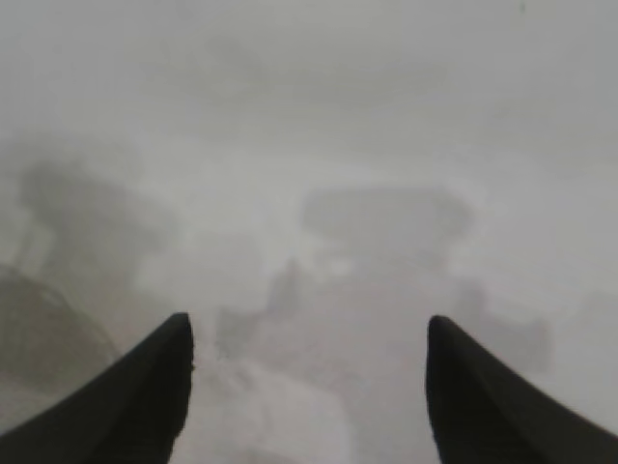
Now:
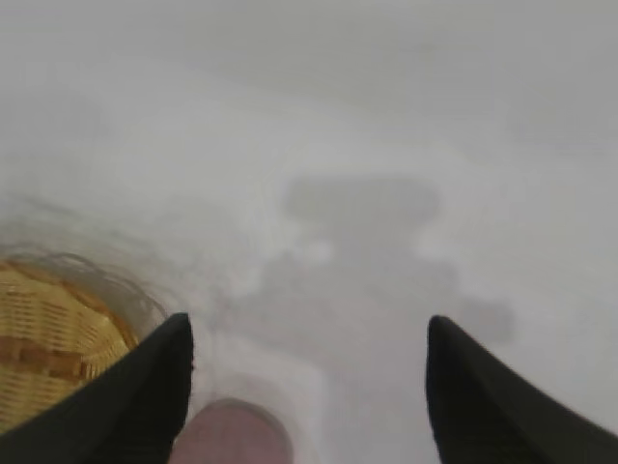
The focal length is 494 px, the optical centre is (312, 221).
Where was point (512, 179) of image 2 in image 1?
[533, 209]
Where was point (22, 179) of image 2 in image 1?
[12, 255]
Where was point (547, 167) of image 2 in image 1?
[571, 193]
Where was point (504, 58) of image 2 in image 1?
[510, 79]
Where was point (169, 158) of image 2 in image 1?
[161, 219]
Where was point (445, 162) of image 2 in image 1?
[457, 198]
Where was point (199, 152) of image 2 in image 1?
[192, 210]
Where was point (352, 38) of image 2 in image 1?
[343, 74]
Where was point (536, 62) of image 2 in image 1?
[545, 80]
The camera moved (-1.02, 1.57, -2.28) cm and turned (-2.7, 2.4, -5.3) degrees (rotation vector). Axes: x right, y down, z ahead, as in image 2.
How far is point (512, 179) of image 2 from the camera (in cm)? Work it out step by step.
Same point in image 1: (533, 209)
Lens distortion: small
With the camera's turn undone = (533, 209) rotated by (2.7, -2.4, 5.3) degrees = (510, 205)
Disparity in y = 205 - 179 = 26 px
Pixels from centre = 205 - 221 = -16 px
Depth = (focal length · move down - pixels from centre · move ahead) / disparity = (494 · 1.57 - (-16) · (-2.28)) / 26 = (775.58 - 36.48) / 26 = 739.1 / 26 = 28.4 cm
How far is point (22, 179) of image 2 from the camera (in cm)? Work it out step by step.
Same point in image 1: (12, 255)
Lens distortion: small
With the camera's turn undone = (12, 255) rotated by (2.7, -2.4, 5.3) degrees = (-18, 203)
Disparity in x = -18 - 22 = -40 px
Pixels from centre = -18 - 312 = -330 px
Depth = (focal length · move right - pixels from centre · move ahead) / disparity = (494 · (-1.02) - (-330) · (-2.28)) / (-40) = (-503.88 - 752.4) / (-40) = -1256.28 / (-40) = 31.4 cm
